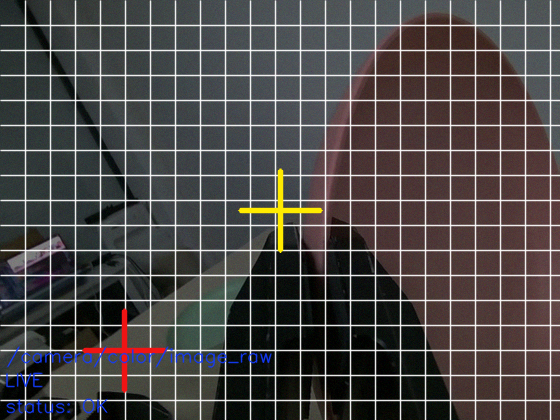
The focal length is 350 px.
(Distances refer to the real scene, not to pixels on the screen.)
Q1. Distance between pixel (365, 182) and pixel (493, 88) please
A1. Close to 3.8 inches.

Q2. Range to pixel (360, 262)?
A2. That's 2.8 inches.

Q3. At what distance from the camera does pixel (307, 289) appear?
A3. About 2.6 inches.

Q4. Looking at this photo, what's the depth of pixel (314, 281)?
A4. It's roughly 3.0 inches from the lens.

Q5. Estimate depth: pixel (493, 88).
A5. Pixel (493, 88) sits about 6.3 inches away.

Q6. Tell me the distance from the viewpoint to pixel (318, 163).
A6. Looks like 3.4 inches.

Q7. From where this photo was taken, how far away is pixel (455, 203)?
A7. Around 6.3 inches.

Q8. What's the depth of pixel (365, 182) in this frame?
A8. Maybe 4.7 inches.

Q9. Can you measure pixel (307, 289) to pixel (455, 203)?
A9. 4.9 inches

